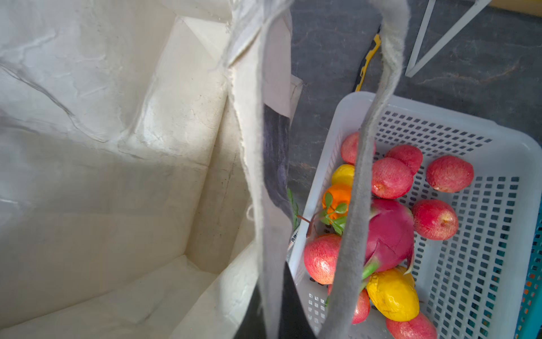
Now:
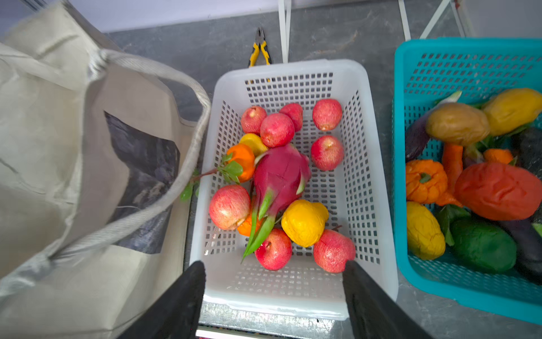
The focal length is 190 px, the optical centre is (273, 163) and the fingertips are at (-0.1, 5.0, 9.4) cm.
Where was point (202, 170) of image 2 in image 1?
[305, 211]
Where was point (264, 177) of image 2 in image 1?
[370, 241]
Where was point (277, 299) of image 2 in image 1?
out of view
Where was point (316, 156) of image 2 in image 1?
[424, 224]
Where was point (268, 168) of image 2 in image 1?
[378, 233]
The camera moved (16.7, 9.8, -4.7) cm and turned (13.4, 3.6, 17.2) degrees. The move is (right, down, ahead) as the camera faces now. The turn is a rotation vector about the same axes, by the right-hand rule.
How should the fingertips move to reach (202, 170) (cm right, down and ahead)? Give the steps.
Match in image 1: (305, 211)
Lens distortion: small
Without the rotation = (305, 211) rotated by (-13.4, -3.6, -17.2) degrees = (316, 249)
Shift in x = 316 - 202 = 114 px
Pixels from centre = 316 - 273 = 43 px
Depth = (focal length * move right - pixels from centre * move ahead) / shift = (190 * 16.7 - 43 * (-4.7)) / 114 = (3173 - (-202.1)) / 114 = 3375.1 / 114 = 29.6 cm
Right of the camera = (x - centre x) * depth / focal length = (202 - 273) * 29.6 / 190 = -11.1 cm
Down from the camera = (y - centre y) * depth / focal length = (170 - 163) * 29.6 / 190 = 1.1 cm
From the fingertips = (right, down, depth) - fingertips = (-11.1, 1.1, 29.6) - (-0.1, 5.0, 9.4) = (-11.0, -3.9, 20.2) cm
Is that point where the fingertips would close? no
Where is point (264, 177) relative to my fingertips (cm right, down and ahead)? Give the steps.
Match in image 1: (370, 241)
Lens distortion: small
Without the rotation = (370, 241) rotated by (-13.4, -3.6, -17.2) degrees = (392, 260)
Shift in x = 392 - 264 = 128 px
Pixels from centre = 392 - 273 = 119 px
Depth = (focal length * move right - pixels from centre * move ahead) / shift = (190 * 16.7 - 119 * (-4.7)) / 128 = (3173 - (-559.3)) / 128 = 3732.3 / 128 = 29.2 cm
Right of the camera = (x - centre x) * depth / focal length = (264 - 273) * 29.2 / 190 = -1.4 cm
Down from the camera = (y - centre y) * depth / focal length = (177 - 163) * 29.2 / 190 = 2.2 cm
From the fingertips = (right, down, depth) - fingertips = (-1.4, 2.2, 29.2) - (-0.1, 5.0, 9.4) = (-1.3, -2.8, 19.8) cm
Is that point where the fingertips would close? no
